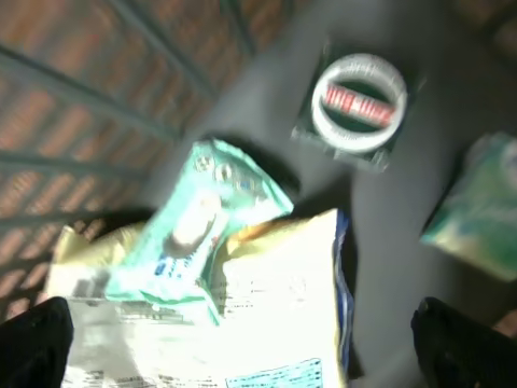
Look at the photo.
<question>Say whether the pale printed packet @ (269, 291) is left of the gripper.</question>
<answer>no</answer>
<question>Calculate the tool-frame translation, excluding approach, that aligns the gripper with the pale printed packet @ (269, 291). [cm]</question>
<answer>2.0 centimetres to the right, 7.8 centimetres down</answer>
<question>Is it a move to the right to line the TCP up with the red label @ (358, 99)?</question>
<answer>yes</answer>
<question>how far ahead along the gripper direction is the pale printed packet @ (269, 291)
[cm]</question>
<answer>roughly 9.9 centimetres</answer>
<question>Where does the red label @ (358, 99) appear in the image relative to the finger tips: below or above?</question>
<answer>above</answer>
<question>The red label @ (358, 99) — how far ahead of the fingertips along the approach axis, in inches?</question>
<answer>roughly 5.8 inches</answer>
